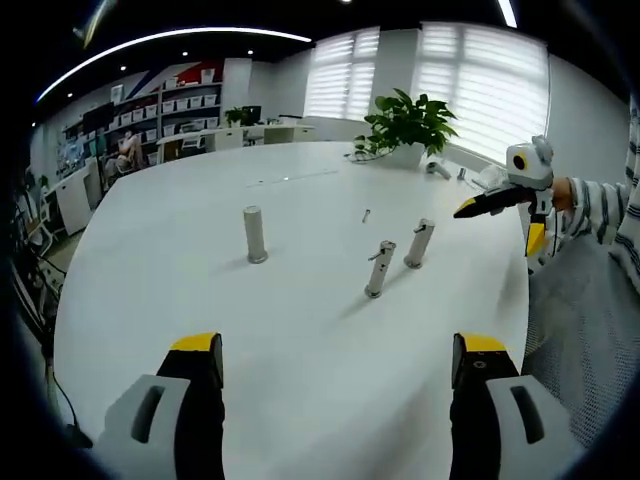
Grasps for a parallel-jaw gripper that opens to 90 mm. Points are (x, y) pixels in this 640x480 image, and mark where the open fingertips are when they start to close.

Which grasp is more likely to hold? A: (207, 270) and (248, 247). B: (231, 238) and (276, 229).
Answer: B

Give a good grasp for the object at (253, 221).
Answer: [[236, 236], [272, 232]]

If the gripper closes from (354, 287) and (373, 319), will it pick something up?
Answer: No

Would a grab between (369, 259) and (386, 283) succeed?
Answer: Yes

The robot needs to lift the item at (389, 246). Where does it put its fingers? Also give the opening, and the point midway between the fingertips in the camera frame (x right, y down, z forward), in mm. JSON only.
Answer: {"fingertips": [[369, 259], [386, 282]], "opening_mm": 35, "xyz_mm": [42, 26, 202]}

